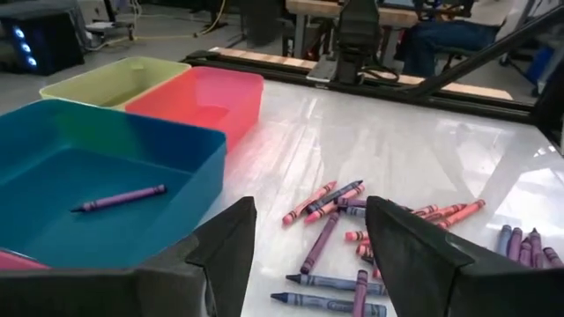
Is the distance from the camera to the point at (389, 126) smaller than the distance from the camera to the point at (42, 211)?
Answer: nope
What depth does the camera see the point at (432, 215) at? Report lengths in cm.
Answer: 33 centimeters
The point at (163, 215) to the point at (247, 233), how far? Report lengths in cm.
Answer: 16 centimeters
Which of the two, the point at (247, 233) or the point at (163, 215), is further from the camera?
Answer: the point at (163, 215)
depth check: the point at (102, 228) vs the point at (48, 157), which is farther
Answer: the point at (48, 157)
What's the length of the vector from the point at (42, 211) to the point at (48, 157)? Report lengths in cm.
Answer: 11 centimeters
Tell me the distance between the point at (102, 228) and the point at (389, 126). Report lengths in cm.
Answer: 45 centimeters
